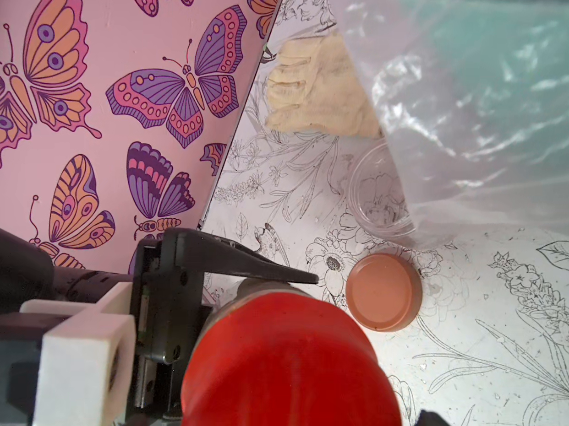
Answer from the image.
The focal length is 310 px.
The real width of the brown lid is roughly 82 mm.
